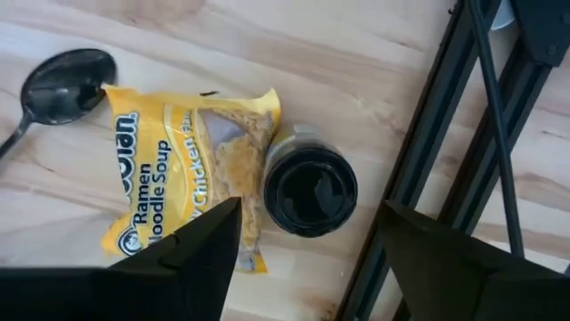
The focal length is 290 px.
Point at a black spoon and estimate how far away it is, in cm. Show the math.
Position in the image: (61, 85)
Edge pixels: (36, 68), (64, 123)
Apparent size = sqrt((64 - 36)^2 + (123 - 68)^2) = 62 px
Real size: about 4.2 cm
Distance from the camera = focal length * real size / apparent size = 290 * 4.2 / 62 = 19.6 cm
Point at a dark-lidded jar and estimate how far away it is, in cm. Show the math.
Position in the image: (311, 193)
Edge pixels: (273, 219), (336, 152)
Apparent size = sqrt((336 - 273)^2 + (219 - 152)^2) = 92 px
Real size: about 4.4 cm
Distance from the camera = focal length * real size / apparent size = 290 * 4.4 / 92 = 13.9 cm
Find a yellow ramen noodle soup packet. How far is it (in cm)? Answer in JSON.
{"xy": [178, 169], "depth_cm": 18.9}
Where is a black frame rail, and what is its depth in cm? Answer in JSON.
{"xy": [427, 142], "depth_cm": 22.1}
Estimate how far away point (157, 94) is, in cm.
20.0
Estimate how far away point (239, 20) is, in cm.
21.1
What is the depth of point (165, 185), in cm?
18.8
